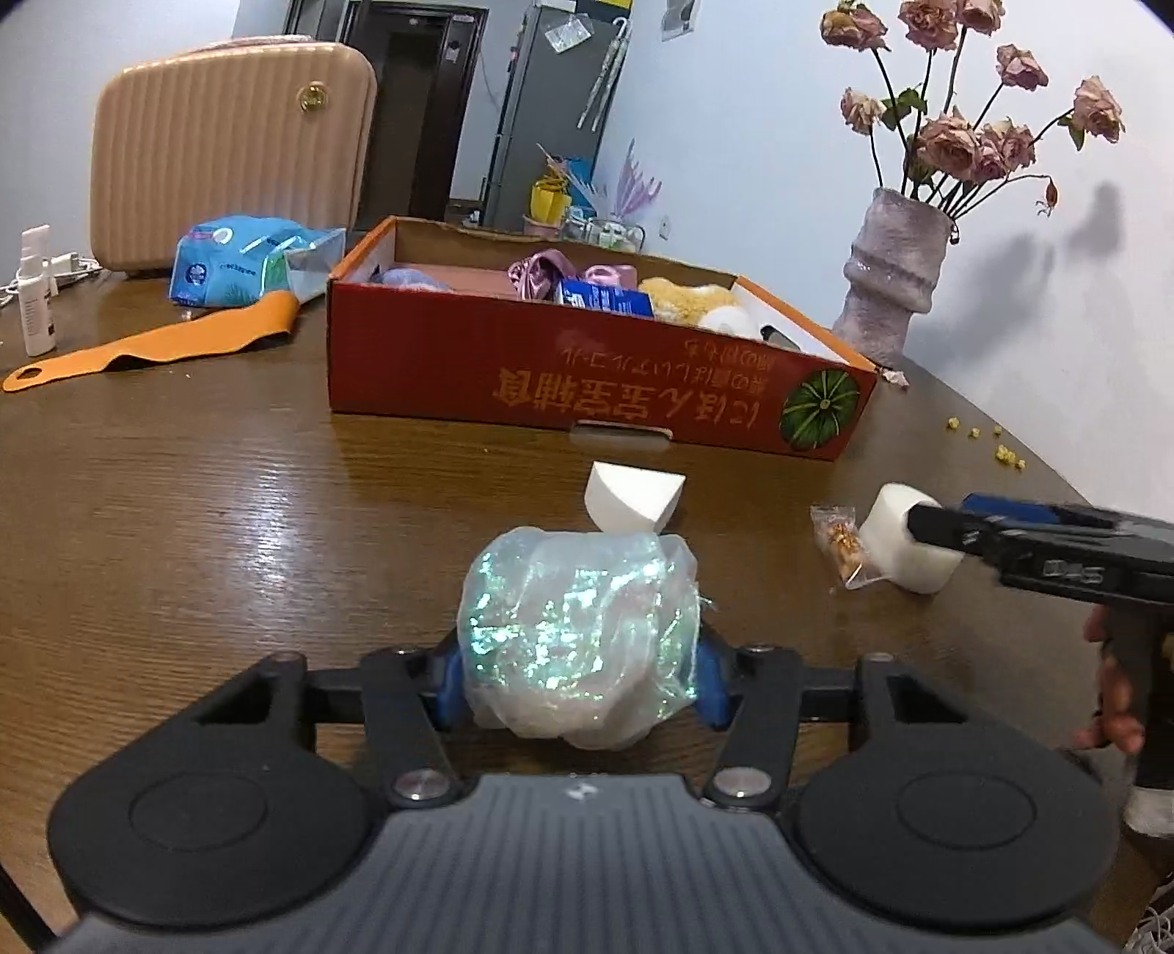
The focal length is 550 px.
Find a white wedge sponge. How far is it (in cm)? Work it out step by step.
Pixel: (635, 496)
Endpoints: (584, 494), (675, 508)
Size in pixels = sqrt((675 - 584)^2 + (508 - 494)^2) = 92 px
Physical size ≈ 3.9 cm
Depth = focal length * physical size / size in pixels = 550 * 3.9 / 92 = 23.3 cm
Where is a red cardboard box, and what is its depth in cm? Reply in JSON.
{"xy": [588, 375], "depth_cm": 27.3}
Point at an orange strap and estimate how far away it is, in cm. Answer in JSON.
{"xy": [147, 349], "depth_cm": 26.8}
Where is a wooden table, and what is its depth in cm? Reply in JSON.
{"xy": [221, 529], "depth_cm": 17.6}
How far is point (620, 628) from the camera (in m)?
0.116
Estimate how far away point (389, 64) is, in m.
3.215
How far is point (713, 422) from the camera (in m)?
0.307
